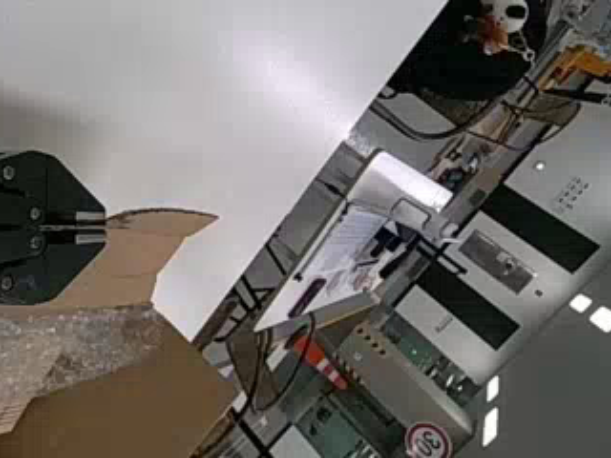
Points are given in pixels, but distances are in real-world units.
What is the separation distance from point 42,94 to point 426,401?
8058 millimetres

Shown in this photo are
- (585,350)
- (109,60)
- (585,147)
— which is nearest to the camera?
(109,60)

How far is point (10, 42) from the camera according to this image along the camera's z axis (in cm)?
20.0

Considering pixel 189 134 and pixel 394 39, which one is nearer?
pixel 189 134

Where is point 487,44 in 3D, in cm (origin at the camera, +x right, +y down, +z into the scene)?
(41.1, -41.9, 96.6)

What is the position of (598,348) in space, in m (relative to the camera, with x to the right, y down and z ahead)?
(3.631, 1.488, 5.424)

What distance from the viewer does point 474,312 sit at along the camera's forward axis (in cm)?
902.8

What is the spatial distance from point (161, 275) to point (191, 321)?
0.137m

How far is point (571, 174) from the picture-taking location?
327.19 inches

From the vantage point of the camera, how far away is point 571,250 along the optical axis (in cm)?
828.2

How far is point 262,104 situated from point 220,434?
1622 millimetres

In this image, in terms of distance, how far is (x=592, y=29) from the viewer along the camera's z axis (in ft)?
13.680

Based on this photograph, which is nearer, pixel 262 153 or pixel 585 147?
pixel 262 153

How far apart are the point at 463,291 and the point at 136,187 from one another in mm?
9595

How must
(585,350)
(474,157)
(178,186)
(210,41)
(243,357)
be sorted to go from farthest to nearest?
(585,350) → (474,157) → (243,357) → (178,186) → (210,41)

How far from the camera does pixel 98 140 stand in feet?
0.906

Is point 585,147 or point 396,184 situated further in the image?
point 585,147

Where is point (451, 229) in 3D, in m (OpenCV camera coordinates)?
(0.469, 0.003, 1.380)

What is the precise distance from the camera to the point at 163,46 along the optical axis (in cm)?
26.8

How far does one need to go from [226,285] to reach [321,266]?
0.648 metres

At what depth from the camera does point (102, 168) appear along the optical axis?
11.58 inches

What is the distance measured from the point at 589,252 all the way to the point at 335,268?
860.0 centimetres

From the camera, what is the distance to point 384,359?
769.9 cm
